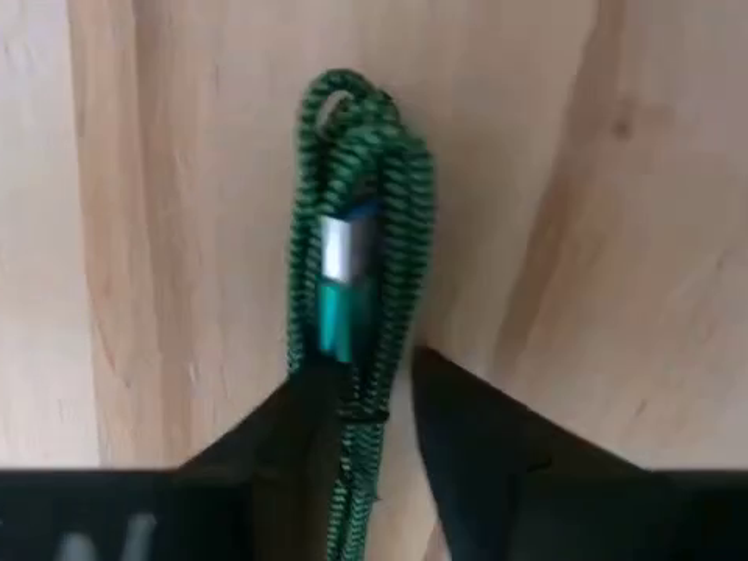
Q: Need the teal plug's length. Use cm.
A: Maybe 2.8 cm.
Q: Could you estimate how far the teal plug is from the camera in cm?
A: Approximately 8.9 cm.
